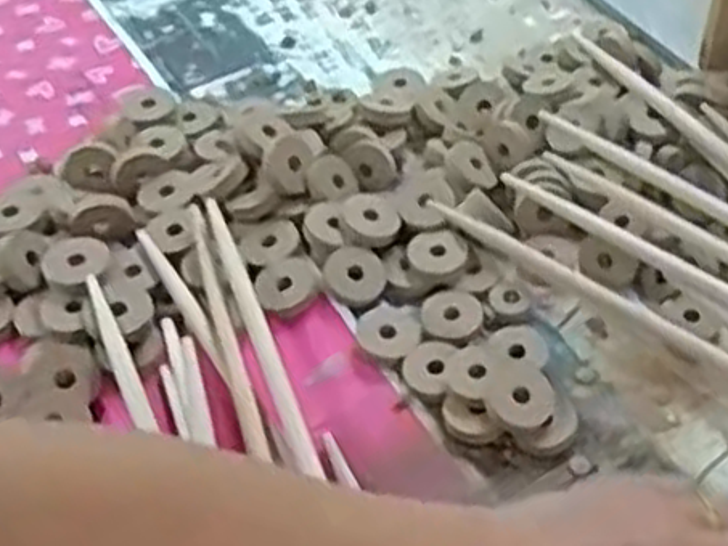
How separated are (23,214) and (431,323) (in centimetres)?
25.2

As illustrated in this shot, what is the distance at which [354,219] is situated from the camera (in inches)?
25.10

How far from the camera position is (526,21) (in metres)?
0.785

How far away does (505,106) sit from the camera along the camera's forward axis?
0.673 m

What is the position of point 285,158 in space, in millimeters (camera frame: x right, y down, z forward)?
(-44, -69, 654)

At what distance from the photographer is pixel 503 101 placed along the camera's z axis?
2.228 ft

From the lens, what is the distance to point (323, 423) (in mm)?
576

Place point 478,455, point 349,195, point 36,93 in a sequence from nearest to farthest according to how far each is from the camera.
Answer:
point 478,455
point 349,195
point 36,93

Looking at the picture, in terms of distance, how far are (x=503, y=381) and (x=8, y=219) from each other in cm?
31.1

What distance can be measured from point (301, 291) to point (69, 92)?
0.838ft

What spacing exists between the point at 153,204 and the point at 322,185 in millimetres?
100

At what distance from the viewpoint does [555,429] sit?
1.785 feet

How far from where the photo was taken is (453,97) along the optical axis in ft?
2.323

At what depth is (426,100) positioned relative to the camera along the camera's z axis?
28.10 inches

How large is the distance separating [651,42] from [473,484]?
0.364 metres

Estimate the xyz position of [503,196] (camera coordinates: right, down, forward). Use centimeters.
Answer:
(8.5, -4.6, 64.6)

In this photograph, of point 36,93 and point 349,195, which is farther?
point 36,93

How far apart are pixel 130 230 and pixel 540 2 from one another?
13.80 inches

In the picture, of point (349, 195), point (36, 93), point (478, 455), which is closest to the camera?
point (478, 455)

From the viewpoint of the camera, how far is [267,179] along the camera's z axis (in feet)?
2.137

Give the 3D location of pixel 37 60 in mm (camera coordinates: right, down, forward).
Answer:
(-224, -150, 798)

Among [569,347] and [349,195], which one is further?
[349,195]
